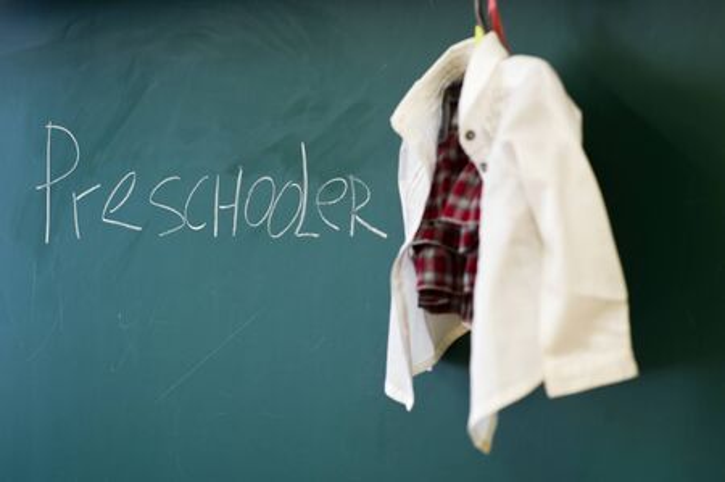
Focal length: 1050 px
To grasp the jacket lapel seen at (434, 86), the gripper must open about 7.1 cm.
Comparing the jacket sleeve seen at (569, 241) with the jacket lapel seen at (434, 86), the nearer to the camera is the jacket sleeve.
Measured in 3D, the distance from the jacket sleeve seen at (569, 241) to the red plaid shirt seen at (450, 234) is 18.1 cm.
The span of the jacket sleeve seen at (569, 241) along its longest direction is 31.6 cm.
Seen from the camera, the red plaid shirt seen at (450, 234) lies at a depth of 114.3 cm.
